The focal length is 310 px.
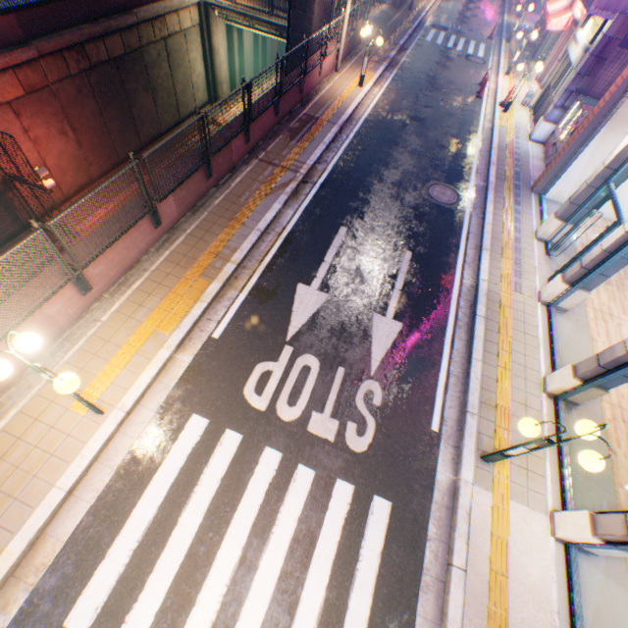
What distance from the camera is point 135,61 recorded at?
1717 cm

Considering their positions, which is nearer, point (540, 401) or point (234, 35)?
point (540, 401)

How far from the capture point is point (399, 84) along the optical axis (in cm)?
1677

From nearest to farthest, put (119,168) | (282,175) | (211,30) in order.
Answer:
(282,175)
(119,168)
(211,30)

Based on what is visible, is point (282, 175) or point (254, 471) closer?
point (254, 471)

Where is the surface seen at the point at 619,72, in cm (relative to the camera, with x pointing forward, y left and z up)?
(1205, -1173, 929)

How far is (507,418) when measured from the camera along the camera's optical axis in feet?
22.1

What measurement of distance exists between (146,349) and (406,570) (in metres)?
6.25

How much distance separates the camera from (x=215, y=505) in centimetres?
536

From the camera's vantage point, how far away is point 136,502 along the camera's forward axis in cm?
523

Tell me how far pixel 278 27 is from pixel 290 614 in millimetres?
26706

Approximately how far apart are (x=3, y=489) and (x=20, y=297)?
315 cm

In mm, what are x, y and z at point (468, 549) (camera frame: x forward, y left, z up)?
(5320, -2619, -3999)

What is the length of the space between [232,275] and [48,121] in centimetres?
1413

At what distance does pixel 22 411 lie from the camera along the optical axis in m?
5.55

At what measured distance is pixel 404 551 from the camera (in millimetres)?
5359

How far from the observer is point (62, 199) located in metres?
16.2

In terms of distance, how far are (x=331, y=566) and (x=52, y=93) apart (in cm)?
2042

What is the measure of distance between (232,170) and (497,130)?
12.8m

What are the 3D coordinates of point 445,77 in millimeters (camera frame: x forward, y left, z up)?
(18375, -7723, 13867)

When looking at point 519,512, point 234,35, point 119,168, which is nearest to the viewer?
point 519,512

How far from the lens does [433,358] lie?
7.58m

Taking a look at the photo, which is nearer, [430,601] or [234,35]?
[430,601]
